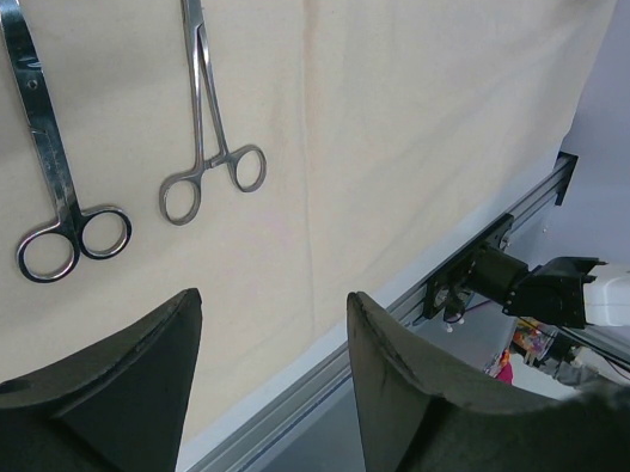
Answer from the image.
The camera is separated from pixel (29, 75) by 0.170 meters.
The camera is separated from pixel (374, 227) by 0.405 meters.
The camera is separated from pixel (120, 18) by 0.187 meters.
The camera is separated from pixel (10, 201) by 0.184 meters.
